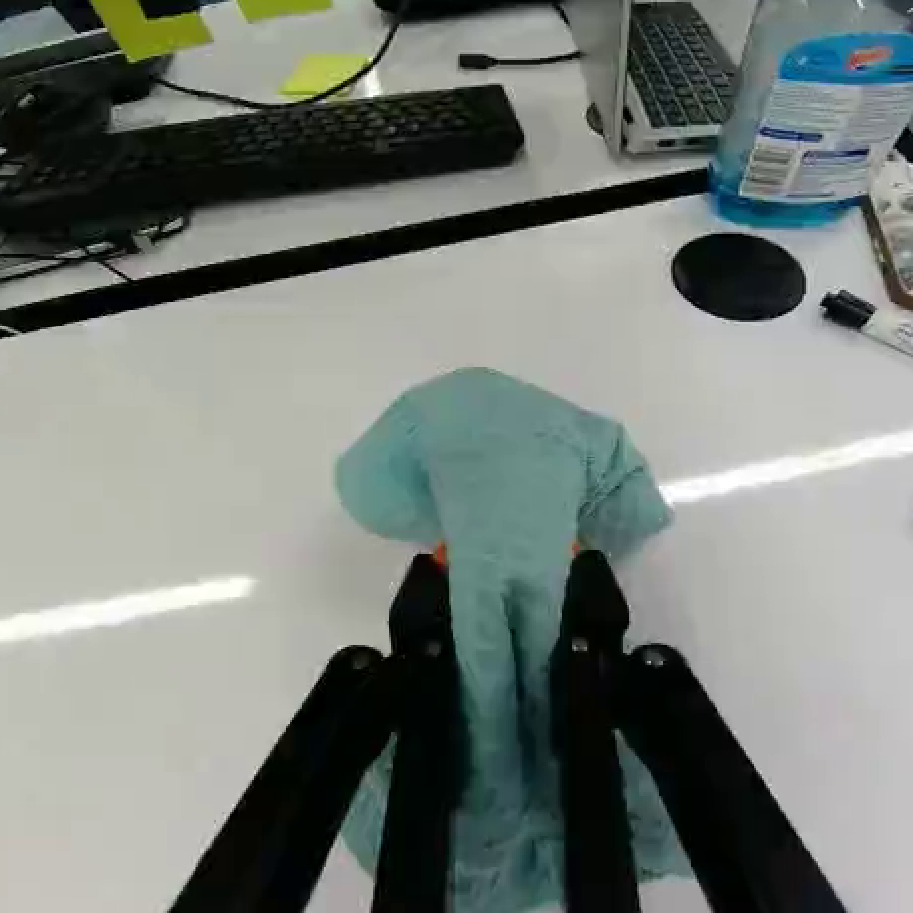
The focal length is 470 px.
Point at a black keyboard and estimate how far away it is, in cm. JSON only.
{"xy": [288, 149], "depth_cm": 37.9}
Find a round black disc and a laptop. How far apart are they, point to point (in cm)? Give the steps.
Round black disc: at (733, 274), depth ≈ 32.8 cm
Laptop: at (657, 70), depth ≈ 43.4 cm
Difference in the image plane ≈ 23.2 cm
Depth difference = 43.4 − 32.8 = 10.6 cm
Straight-line distance = √(difference in the image plane² + depth difference²) = √(23.2² + 10.6²) = 25.5 cm
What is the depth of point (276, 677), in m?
0.22
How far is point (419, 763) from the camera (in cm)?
9.9
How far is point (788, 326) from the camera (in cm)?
30.3
